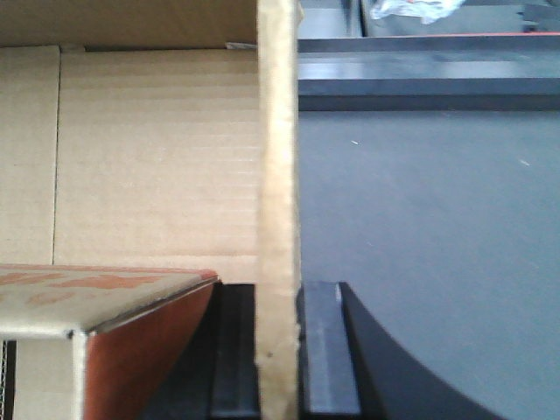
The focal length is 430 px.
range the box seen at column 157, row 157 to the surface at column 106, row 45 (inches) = 3
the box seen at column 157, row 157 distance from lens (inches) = 11
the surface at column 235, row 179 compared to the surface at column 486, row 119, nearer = surface at column 235, row 179
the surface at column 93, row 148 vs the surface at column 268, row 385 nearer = surface at column 268, row 385
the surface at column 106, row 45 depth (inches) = 11
